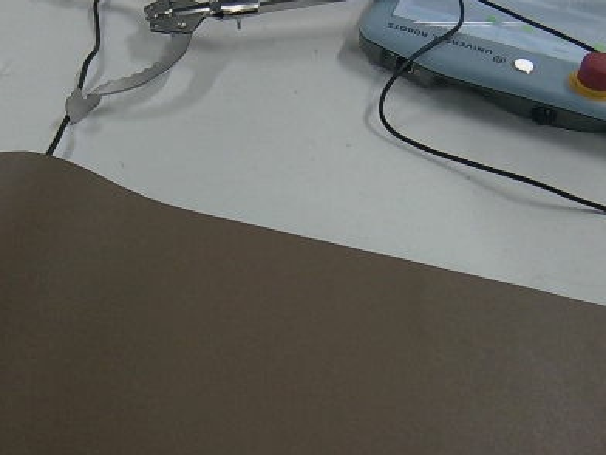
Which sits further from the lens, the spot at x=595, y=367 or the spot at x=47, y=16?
the spot at x=47, y=16
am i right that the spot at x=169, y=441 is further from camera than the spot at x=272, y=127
nope
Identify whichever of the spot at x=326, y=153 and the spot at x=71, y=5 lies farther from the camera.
the spot at x=71, y=5
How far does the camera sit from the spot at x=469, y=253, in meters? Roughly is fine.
0.44 m
